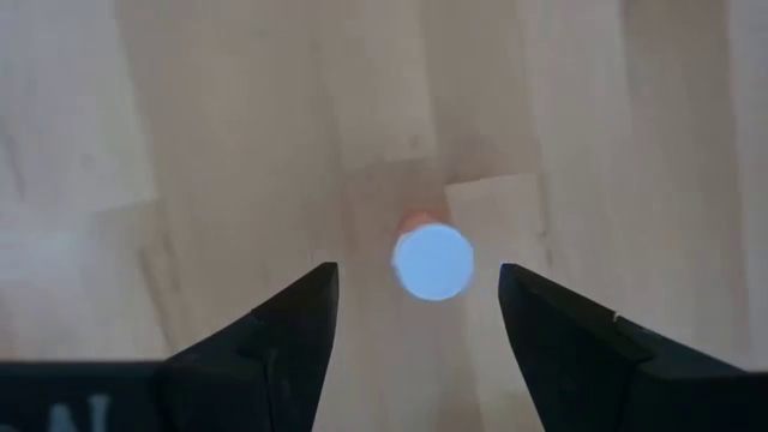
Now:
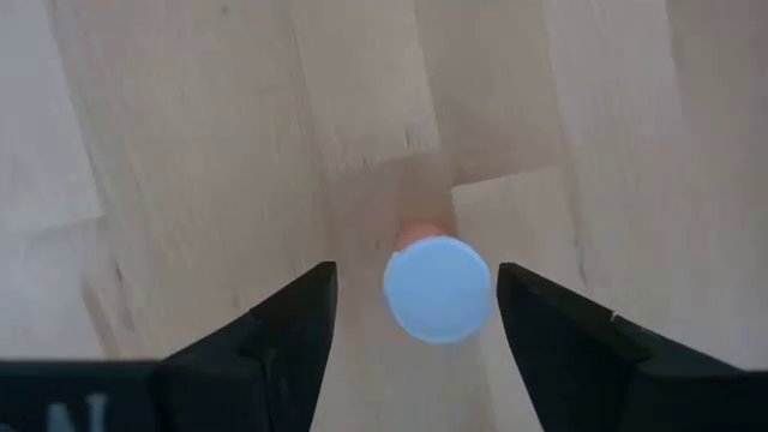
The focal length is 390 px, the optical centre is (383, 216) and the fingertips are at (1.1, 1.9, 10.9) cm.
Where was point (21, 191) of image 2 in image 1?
[88, 177]
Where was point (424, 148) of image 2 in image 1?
[423, 151]
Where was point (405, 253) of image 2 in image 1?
[409, 238]
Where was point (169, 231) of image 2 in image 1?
[210, 213]
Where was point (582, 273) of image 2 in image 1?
[549, 259]
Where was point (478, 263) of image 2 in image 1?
[465, 246]
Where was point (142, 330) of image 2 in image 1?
[188, 297]
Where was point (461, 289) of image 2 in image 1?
[451, 264]
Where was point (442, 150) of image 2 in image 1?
[437, 154]
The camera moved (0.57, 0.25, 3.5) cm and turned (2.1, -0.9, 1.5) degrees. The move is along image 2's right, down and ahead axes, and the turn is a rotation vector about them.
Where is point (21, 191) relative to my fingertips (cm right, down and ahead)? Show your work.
Same point in image 1: (88, 177)
Lens distortion: small
Corrected for the turn = (88, 177) rotated by (-2.1, 0.9, -1.5) degrees = (98, 199)
Parallax in x = 98 - 21 = 77 px
Pixels from centre = 98 - 383 = -285 px
Depth = (focal length × move right - pixels from centre × move ahead) / parallax = (390 × 0.57 - (-285) × 3.5) / 77 = (222.3 - (-997.5)) / 77 = 1219.8 / 77 = 15.8 cm
Right of the camera ≈ -14.9 cm
Down from the camera ≈ -1.0 cm
From the fingertips = (right, down, depth) - fingertips = (-14.9, -1.0, 15.8) - (1.1, 1.9, 10.9) = (-16.0, -2.9, 4.9) cm
Is that point where the fingertips would close? no
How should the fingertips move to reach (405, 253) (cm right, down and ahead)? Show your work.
Same point in image 1: (409, 238)
Lens distortion: small
Corrected for the turn = (409, 238) rotated by (-2.1, 0.9, -1.5) degrees = (416, 252)
Parallax in x = 416 - 405 = 11 px
Pixels from centre = 416 - 383 = 33 px
Depth = (focal length × move right - pixels from centre × move ahead) / parallax = (390 × 0.57 - 33 × 3.5) / 11 = (222.3 - 115.5) / 11 = 106.8 / 11 = 9.7 cm
Right of the camera = (x - centre x) × depth / focal length = (405 - 383) × 9.7 / 390 = 0.5 cm
Down from the camera = (y - centre y) × depth / focal length = (253 - 216) × 9.7 / 390 = 0.9 cm
From the fingertips = (right, down, depth) - fingertips = (0.5, 0.9, 9.7) - (1.1, 1.9, 10.9) = (-0.6, -1.0, -1.2) cm
Is that point where the fingertips would close? maybe
